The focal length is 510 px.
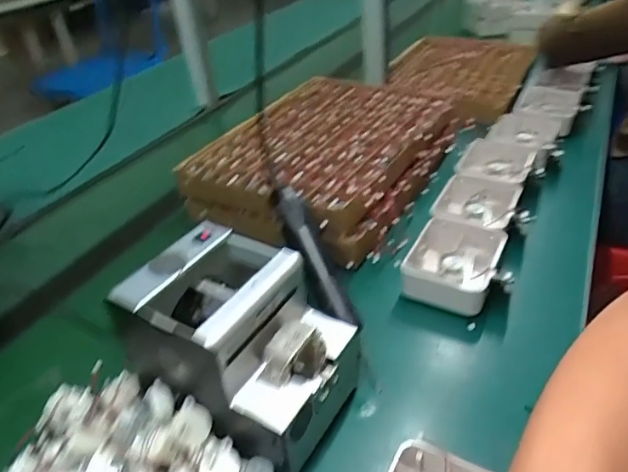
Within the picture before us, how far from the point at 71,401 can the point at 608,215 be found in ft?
3.384

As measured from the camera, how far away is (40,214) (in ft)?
2.980

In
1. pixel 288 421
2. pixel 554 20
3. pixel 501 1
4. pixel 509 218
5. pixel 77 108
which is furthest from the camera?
pixel 501 1

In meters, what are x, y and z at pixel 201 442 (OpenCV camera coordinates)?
(-0.095, 0.175, 0.431)

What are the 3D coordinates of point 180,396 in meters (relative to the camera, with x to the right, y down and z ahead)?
(-0.117, 0.141, 0.449)

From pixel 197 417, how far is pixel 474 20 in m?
1.368

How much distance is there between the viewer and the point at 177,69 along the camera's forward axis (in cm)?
113.9

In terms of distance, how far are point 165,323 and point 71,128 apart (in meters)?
1.139

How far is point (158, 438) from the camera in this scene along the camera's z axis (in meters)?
0.421

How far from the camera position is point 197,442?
16.90 inches

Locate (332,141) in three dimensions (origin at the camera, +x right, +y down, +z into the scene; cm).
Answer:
(2.7, -14.1, 76.4)

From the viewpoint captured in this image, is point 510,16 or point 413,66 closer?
point 413,66

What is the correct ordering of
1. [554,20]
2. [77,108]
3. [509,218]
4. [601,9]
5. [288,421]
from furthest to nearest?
[77,108] → [554,20] → [601,9] → [509,218] → [288,421]

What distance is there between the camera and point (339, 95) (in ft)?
3.168

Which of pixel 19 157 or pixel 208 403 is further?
pixel 19 157

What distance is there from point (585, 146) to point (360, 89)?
16.62 inches

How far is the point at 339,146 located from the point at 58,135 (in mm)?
950

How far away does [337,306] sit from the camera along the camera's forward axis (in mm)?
540

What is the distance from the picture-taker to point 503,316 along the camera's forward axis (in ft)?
1.964

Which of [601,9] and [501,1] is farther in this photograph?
[501,1]

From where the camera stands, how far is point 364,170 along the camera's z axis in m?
0.697

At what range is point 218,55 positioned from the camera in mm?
1782

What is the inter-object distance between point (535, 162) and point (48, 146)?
3.997 ft
